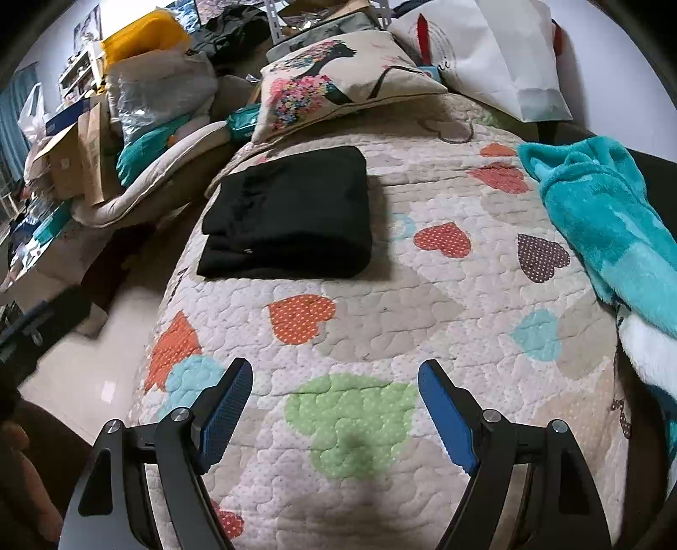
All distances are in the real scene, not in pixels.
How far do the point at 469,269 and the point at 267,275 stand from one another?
204 millimetres

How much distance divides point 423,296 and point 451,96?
22.03 inches

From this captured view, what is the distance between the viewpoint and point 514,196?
10.98 inches

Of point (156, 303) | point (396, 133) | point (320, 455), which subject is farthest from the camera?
point (156, 303)

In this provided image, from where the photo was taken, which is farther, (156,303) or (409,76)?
(156,303)

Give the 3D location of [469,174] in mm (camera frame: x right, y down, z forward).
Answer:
(200, -173, 322)

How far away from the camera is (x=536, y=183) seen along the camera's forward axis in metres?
0.285

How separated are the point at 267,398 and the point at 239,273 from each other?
14.2 cm

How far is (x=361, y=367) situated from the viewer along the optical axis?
0.627 ft

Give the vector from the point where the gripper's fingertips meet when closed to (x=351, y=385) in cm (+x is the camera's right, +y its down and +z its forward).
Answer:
(1.1, 3.2, 5.4)

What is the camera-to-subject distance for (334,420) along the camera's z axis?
0.547ft

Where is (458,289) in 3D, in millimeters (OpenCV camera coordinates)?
(114, -2, 222)

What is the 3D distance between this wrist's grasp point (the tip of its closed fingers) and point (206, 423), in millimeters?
74

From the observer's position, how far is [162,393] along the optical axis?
0.199 metres

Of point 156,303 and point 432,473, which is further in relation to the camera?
point 156,303

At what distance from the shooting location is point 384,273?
9.83 inches

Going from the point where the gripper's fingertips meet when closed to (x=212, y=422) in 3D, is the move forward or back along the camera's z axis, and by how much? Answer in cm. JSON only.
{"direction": "back", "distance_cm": 5.8}

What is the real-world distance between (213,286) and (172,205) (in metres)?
0.452

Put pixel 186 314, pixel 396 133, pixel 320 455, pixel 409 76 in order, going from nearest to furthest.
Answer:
pixel 320 455 → pixel 186 314 → pixel 409 76 → pixel 396 133

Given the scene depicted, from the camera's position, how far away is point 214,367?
0.684 ft

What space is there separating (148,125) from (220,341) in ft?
2.186

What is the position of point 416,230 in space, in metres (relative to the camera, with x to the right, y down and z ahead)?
(0.092, -0.069, 0.279)

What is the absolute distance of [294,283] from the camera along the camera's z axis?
25.4 cm

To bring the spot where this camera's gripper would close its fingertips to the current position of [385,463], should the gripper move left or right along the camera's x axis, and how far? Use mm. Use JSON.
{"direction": "right", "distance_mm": 32}

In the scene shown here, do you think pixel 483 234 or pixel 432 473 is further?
pixel 483 234

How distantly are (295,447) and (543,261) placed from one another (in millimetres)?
297

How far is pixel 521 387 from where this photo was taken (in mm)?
152
